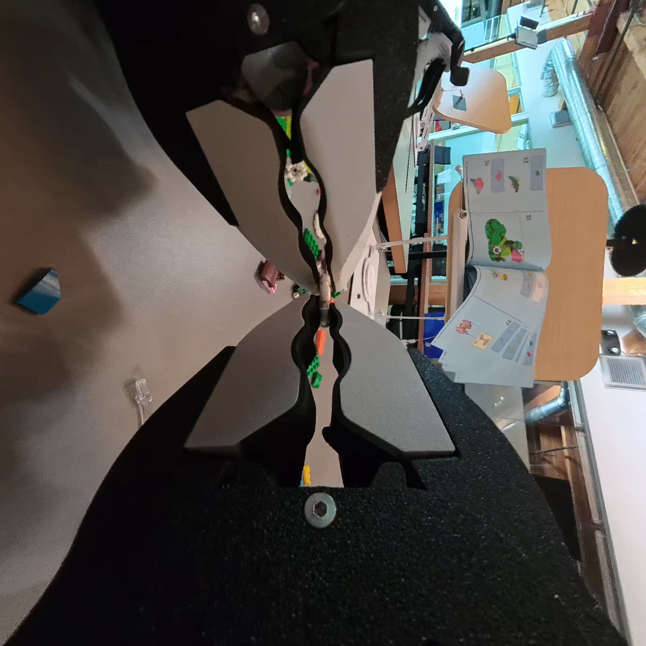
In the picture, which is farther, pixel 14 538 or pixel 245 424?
pixel 14 538

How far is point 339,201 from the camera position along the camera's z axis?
0.363 feet

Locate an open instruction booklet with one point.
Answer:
(507, 262)

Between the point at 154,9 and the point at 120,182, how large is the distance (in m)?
0.071

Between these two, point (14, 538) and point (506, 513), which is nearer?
point (506, 513)

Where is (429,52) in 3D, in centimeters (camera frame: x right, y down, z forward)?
(17.7, -44.8, 44.9)

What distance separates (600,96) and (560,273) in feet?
24.206

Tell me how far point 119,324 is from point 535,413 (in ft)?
15.172

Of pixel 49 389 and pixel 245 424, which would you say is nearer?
pixel 245 424

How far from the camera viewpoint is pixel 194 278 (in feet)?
0.528

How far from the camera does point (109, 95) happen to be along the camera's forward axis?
0.118 metres

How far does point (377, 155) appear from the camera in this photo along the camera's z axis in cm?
10.1

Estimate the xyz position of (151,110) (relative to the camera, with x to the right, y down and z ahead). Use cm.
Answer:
(-5.7, -7.0, 9.0)

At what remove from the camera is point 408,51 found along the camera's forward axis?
0.084 m

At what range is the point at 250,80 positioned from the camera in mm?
95

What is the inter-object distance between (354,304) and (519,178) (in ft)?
1.091

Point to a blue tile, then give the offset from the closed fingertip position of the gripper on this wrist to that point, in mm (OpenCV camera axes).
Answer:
(40,292), offset (-100, -1, -47)

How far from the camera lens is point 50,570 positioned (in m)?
0.103

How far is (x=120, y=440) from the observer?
12.5 centimetres
